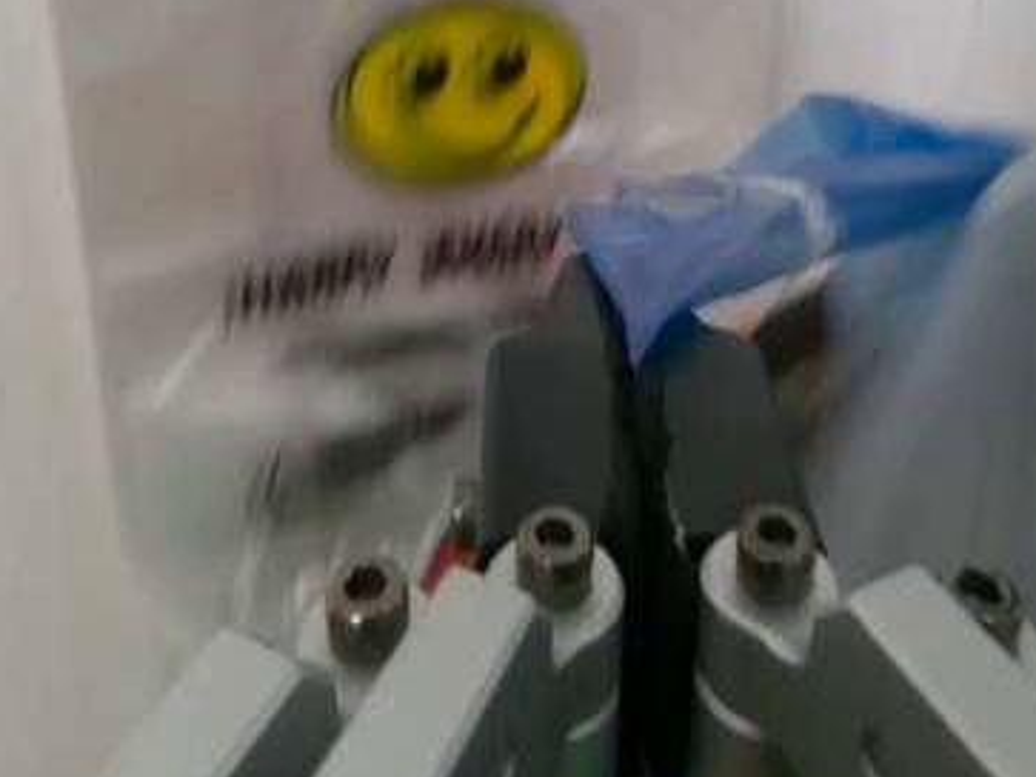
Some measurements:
**From the image, estimate how long the yellow smiley really is. I need it in inches.**
4.4

**Compute the depth of the yellow smiley in camera coordinates. I need it in inches.**
16.4

